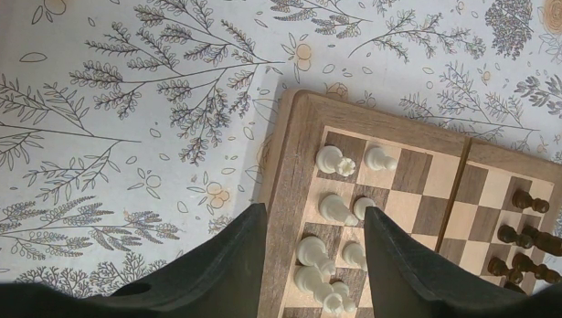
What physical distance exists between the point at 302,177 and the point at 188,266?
0.538 ft

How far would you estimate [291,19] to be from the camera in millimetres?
254

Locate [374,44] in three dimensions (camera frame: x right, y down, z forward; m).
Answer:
(0.067, -0.082, 0.277)

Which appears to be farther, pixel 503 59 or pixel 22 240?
pixel 503 59

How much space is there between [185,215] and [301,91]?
0.107 meters

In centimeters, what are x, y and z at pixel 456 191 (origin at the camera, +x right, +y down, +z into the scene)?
(13.8, 2.6, 29.6)

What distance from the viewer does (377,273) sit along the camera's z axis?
10.8cm

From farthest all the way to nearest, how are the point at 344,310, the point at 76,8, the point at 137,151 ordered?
the point at 344,310, the point at 137,151, the point at 76,8

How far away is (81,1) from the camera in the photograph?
0.216m

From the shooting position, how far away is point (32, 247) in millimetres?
231

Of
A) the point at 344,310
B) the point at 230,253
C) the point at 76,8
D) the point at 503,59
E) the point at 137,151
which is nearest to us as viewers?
the point at 230,253

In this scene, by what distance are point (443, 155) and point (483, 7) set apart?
12.9 centimetres

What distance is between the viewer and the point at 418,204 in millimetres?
285

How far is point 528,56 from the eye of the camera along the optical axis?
330mm

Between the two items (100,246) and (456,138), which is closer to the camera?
(100,246)

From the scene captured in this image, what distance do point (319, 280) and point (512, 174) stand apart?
19.4cm

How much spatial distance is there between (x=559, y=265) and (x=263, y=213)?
0.426m

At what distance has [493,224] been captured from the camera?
1.044 ft

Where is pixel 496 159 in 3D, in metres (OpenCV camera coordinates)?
(0.177, 0.000, 0.304)

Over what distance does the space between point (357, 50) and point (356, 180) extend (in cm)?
9.1

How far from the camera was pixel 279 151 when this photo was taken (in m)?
0.246

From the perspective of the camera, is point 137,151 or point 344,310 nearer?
point 137,151

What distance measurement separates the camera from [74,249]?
0.781 ft
